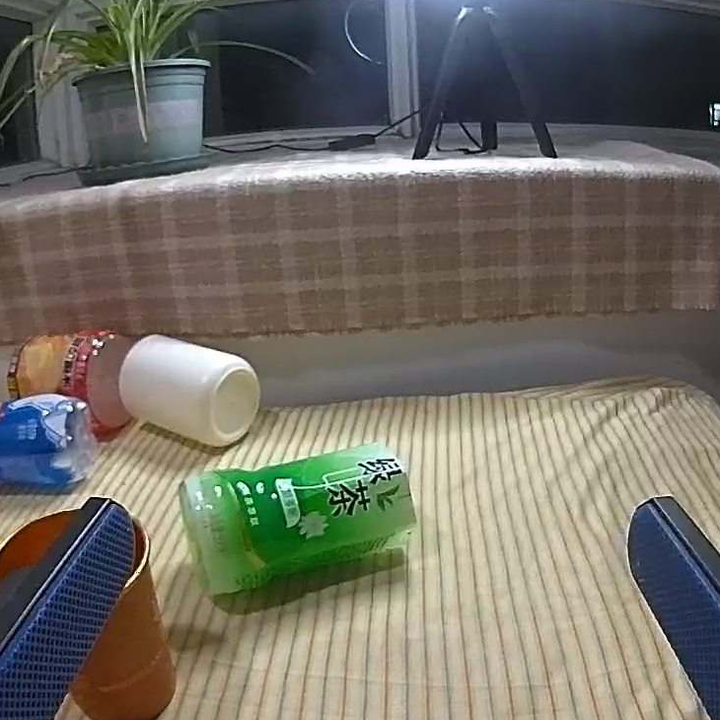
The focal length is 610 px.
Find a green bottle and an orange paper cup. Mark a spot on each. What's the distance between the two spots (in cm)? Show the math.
Green bottle: at (297, 516), depth ≈ 28.7 cm
Orange paper cup: at (122, 684), depth ≈ 19.9 cm
Difference in the image plane ≈ 8.2 cm
Depth difference = 28.7 - 19.9 = 8.8 cm
Total distance = √(difference in the image plane² + depth difference²) = √(8.2² + 8.8²) = 12.0 cm
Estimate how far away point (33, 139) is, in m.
1.059
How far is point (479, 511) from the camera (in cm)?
35.7
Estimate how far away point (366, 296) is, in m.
0.492
